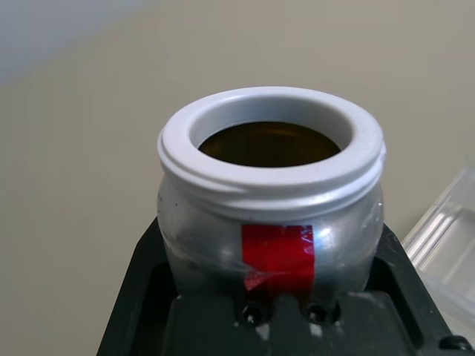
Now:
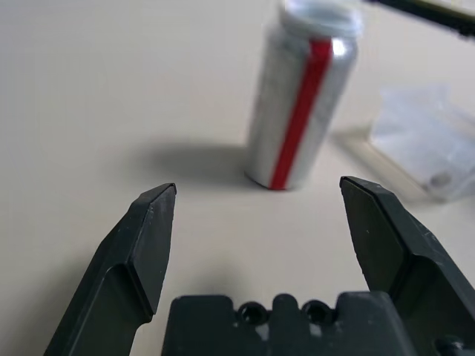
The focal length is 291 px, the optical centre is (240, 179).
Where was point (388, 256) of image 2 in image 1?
on the gripper
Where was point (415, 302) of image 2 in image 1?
on the gripper
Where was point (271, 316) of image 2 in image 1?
on the gripper
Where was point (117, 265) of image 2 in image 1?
on the gripper
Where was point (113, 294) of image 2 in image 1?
on the gripper
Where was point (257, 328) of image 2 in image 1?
on the gripper
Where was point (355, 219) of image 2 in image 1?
on the gripper
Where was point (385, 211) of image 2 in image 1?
on the gripper
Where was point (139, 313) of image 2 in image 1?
on the gripper
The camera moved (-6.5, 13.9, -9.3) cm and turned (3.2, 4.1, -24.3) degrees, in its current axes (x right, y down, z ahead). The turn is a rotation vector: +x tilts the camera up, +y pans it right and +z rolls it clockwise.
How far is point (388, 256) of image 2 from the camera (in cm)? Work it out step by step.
Same point in image 1: it moves with the camera, so can't triangulate
Depth by eye ≈ 8.7 cm
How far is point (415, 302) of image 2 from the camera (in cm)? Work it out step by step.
Same point in image 1: it moves with the camera, so can't triangulate
Depth by eye ≈ 8.0 cm
